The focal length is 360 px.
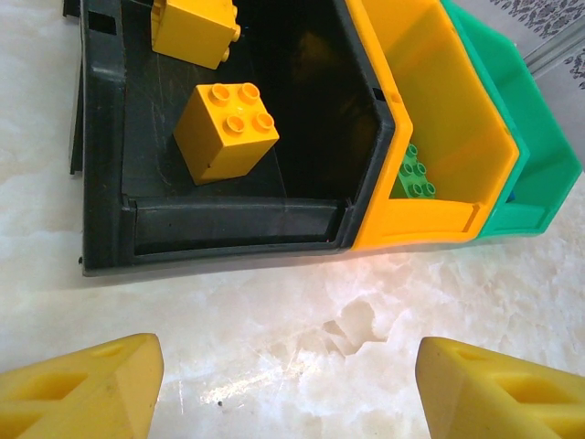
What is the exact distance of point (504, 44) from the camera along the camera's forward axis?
0.323 metres

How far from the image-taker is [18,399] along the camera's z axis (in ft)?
0.210

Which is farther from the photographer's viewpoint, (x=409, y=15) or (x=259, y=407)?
(x=409, y=15)

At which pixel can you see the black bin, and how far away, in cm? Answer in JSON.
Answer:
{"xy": [101, 165], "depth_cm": 10.3}

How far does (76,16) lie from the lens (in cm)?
18.1

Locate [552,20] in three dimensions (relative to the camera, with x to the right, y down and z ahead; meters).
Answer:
(0.471, -0.357, 0.631)

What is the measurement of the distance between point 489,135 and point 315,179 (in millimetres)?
131

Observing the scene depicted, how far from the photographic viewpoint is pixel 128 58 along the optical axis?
0.191 metres

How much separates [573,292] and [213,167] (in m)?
0.413

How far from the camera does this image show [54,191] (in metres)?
0.148

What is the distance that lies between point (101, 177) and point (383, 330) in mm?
176

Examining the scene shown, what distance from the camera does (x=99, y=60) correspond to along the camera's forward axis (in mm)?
93

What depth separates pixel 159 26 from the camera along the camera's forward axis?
19.1cm

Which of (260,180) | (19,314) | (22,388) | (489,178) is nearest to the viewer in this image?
(22,388)

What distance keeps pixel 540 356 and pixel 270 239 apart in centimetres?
28.0

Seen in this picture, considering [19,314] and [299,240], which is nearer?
[19,314]

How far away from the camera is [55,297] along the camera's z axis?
13.4cm

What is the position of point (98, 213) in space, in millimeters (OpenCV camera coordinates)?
(-57, -3, 109)
